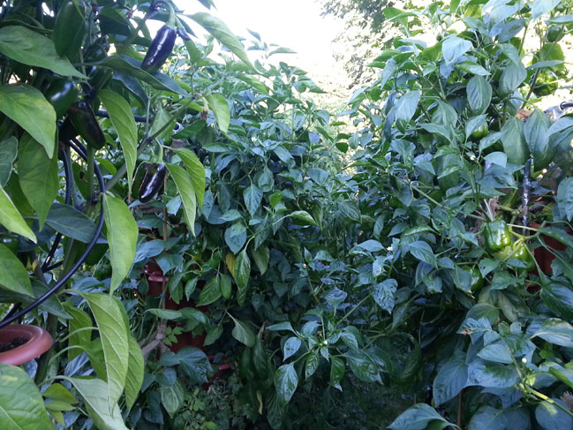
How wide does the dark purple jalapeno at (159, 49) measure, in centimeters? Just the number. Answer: 2.8
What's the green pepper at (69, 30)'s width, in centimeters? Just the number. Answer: 3.4
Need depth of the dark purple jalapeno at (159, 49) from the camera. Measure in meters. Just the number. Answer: 0.774
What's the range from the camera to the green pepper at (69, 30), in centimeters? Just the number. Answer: 68.3
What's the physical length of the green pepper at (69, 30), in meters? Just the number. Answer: 0.065
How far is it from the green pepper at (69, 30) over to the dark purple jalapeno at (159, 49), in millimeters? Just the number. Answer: 120
